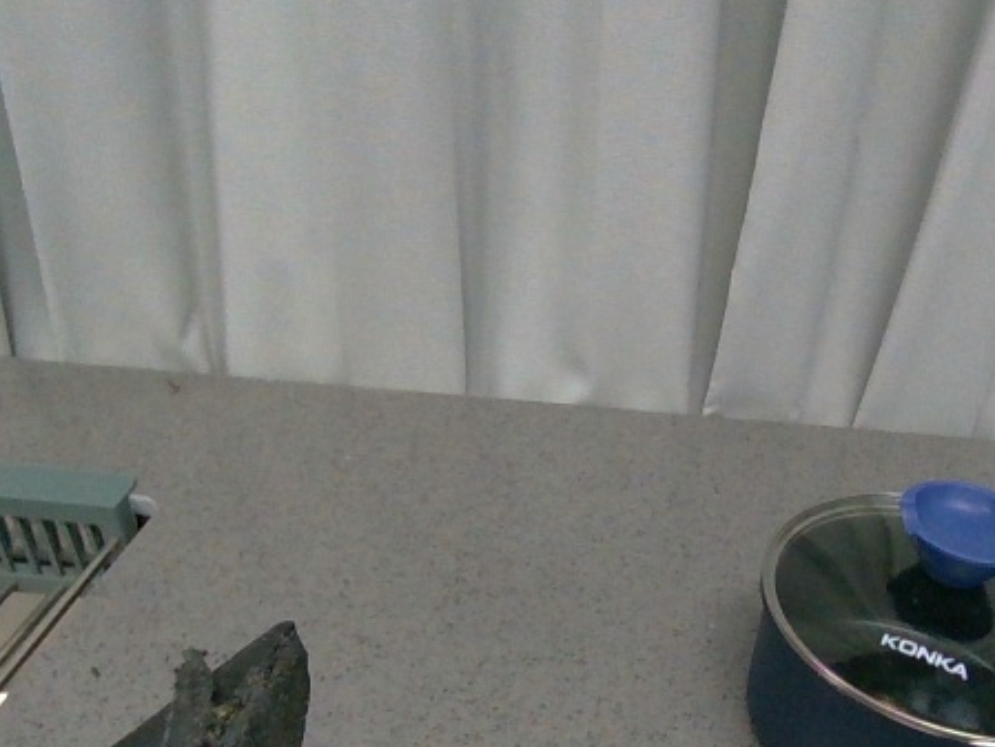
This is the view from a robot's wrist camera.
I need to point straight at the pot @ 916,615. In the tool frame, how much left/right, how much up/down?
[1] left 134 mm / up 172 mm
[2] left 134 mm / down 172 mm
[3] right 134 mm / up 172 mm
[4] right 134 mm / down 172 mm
[4]
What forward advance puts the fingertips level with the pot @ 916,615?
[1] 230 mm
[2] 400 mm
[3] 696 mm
[1]
